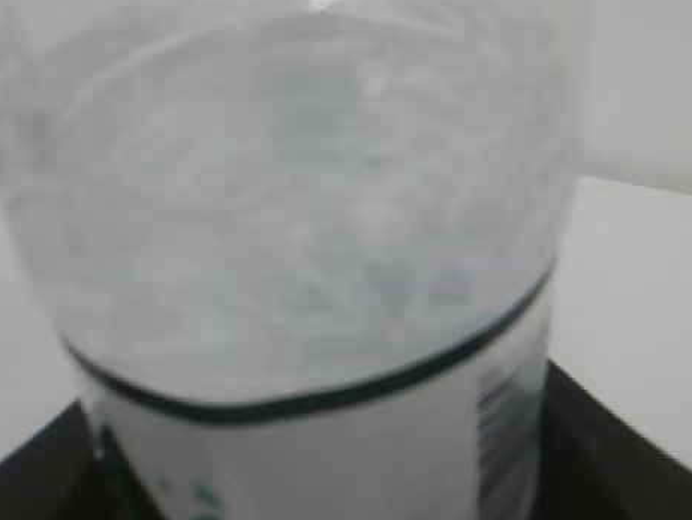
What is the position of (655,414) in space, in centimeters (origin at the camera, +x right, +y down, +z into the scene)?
(11.7, 5.8, 28.5)

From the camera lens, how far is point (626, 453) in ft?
0.269

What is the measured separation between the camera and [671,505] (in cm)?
7.4

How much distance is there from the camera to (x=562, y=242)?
373 millimetres

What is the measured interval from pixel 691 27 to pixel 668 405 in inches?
7.38

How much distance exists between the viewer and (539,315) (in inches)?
13.48

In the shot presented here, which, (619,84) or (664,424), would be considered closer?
(664,424)

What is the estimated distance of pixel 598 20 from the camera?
1.221 ft

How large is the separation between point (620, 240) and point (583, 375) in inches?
3.88

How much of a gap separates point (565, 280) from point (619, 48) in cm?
12.7

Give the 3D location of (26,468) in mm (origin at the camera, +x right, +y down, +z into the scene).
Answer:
(-34, 22, 80)

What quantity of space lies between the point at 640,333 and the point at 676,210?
0.330 feet

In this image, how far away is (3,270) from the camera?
0.376 metres

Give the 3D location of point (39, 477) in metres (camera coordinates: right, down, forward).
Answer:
(-0.032, 0.023, 0.079)

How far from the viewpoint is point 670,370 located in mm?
302

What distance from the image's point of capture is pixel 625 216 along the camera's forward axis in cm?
38.7

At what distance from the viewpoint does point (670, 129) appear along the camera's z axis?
0.393 metres

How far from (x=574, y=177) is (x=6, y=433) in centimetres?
30.4

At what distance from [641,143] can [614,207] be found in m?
0.042
